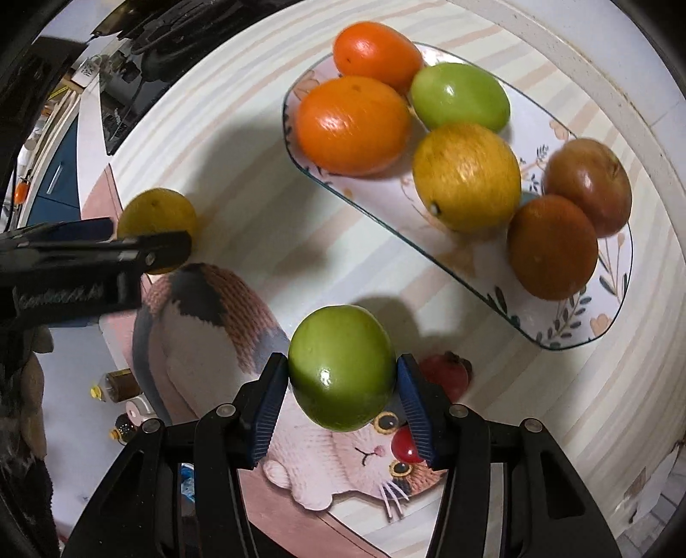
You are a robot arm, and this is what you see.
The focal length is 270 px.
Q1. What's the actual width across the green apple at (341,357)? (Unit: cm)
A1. 4.5cm

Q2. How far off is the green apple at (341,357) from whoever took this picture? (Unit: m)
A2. 0.098m

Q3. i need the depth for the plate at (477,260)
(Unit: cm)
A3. 13.6cm

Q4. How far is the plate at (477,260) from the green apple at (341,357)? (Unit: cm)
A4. 9.5cm

